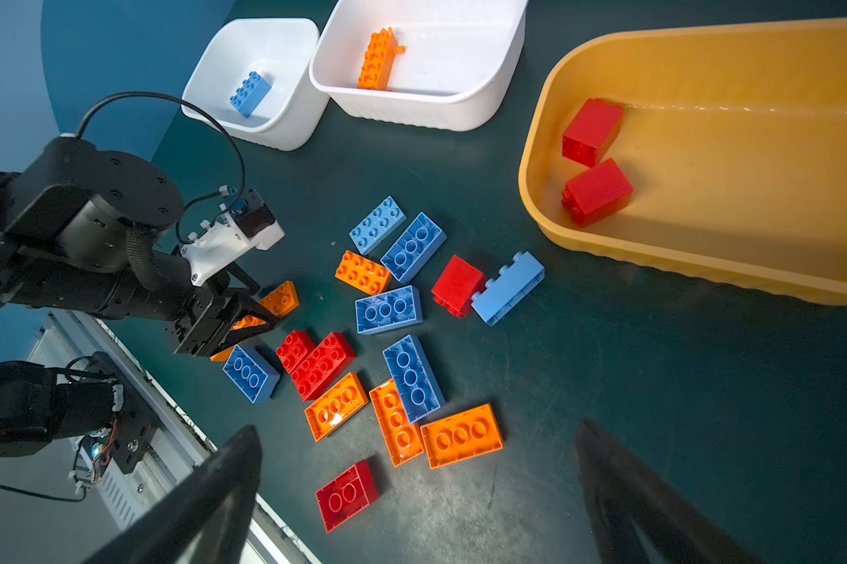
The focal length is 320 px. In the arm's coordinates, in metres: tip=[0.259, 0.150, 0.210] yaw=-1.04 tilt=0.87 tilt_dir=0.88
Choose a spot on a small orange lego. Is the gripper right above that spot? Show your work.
Small orange lego: at (381, 51)
Going straight down, the gripper lands at: (492, 413)
Offset right in the image ≈ -0.105 m
Offset up in the image ≈ 0.400 m
Image right, in the arm's axes = (cos(yaw), sin(yaw)) = (cos(-1.04), sin(-1.04)) = (0.506, -0.862)
Image up, in the arm's axes = (-sin(yaw), cos(yaw)) = (0.862, 0.506)
Move = offset right × image right + offset up × image up = -0.105 × (0.506, -0.862) + 0.400 × (0.862, 0.506) = (0.292, 0.293) m
Target = tip + move = (0.259, 0.150) + (0.292, 0.293) = (0.551, 0.443) m
Distance to move = √(0.292² + 0.293²) = 0.414 m
Lined up (within 0.02 m)? 0.414 ≥ 0.02, so no
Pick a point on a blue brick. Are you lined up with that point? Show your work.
Blue brick: at (519, 277)
Going straight down, the gripper lands at: (492, 413)
Offset right in the image ≈ 0.032 m
Offset up in the image ≈ 0.100 m
Image right, in the arm's axes = (cos(yaw), sin(yaw)) = (cos(-1.04), sin(-1.04)) = (0.506, -0.862)
Image up, in the arm's axes = (-sin(yaw), cos(yaw)) = (0.862, 0.506)
Move = offset right × image right + offset up × image up = 0.032 × (0.506, -0.862) + 0.100 × (0.862, 0.506) = (0.102, 0.023) m
Target = tip + move = (0.259, 0.150) + (0.102, 0.023) = (0.361, 0.173) m
Distance to move = √(0.102² + 0.023²) = 0.105 m
Lined up (within 0.02 m)? 0.105 ≥ 0.02, so no
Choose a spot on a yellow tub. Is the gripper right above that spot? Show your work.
Yellow tub: at (736, 149)
Going straight down, the gripper lands at: (492, 413)
Offset right in the image ≈ 0.207 m
Offset up in the image ≈ 0.190 m
Image right, in the arm's axes = (cos(yaw), sin(yaw)) = (cos(-1.04), sin(-1.04)) = (0.506, -0.862)
Image up, in the arm's axes = (-sin(yaw), cos(yaw)) = (0.862, 0.506)
Move = offset right × image right + offset up × image up = 0.207 × (0.506, -0.862) + 0.190 × (0.862, 0.506) = (0.269, -0.082) m
Target = tip + move = (0.259, 0.150) + (0.269, -0.082) = (0.528, 0.068) m
Distance to move = √(0.269² + (-0.082)²) = 0.281 m
Lined up (within 0.02 m)? 0.281 ≥ 0.02, so no
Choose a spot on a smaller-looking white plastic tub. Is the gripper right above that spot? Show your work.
Smaller-looking white plastic tub: at (463, 38)
Going straight down, the gripper lands at: (492, 413)
Offset right in the image ≈ -0.004 m
Offset up in the image ≈ 0.402 m
Image right, in the arm's axes = (cos(yaw), sin(yaw)) = (cos(-1.04), sin(-1.04)) = (0.506, -0.862)
Image up, in the arm's axes = (-sin(yaw), cos(yaw)) = (0.862, 0.506)
Move = offset right × image right + offset up × image up = -0.004 × (0.506, -0.862) + 0.402 × (0.862, 0.506) = (0.344, 0.207) m
Target = tip + move = (0.259, 0.150) + (0.344, 0.207) = (0.603, 0.357) m
Distance to move = √(0.344² + 0.207²) = 0.401 m
Lined up (within 0.02 m)? 0.401 ≥ 0.02, so no
